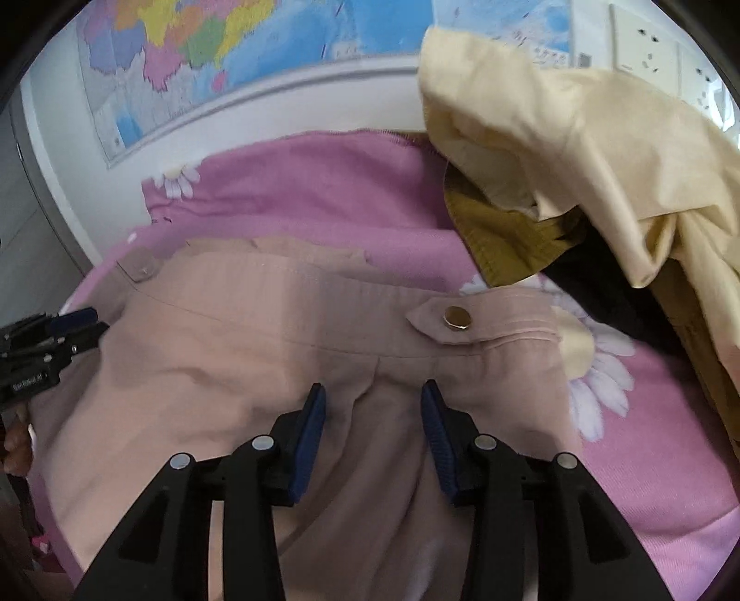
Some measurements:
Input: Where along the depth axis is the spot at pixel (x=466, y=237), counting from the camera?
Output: Somewhere near 0.183 metres.
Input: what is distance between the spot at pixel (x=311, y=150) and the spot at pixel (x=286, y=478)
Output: About 0.327 metres, straight-line.
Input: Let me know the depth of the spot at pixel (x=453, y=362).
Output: It's roughly 0.127 metres from the lens.
